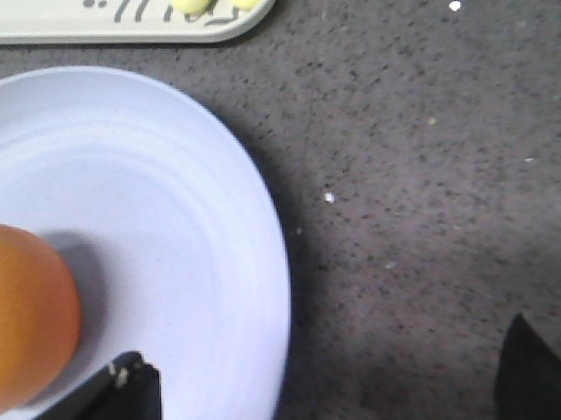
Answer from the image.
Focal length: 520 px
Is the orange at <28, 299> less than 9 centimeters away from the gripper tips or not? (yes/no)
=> No
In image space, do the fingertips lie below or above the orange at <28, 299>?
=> Below
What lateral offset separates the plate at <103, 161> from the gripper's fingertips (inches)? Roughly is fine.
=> 4 inches to the left
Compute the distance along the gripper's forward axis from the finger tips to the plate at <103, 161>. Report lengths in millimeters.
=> 151 millimeters
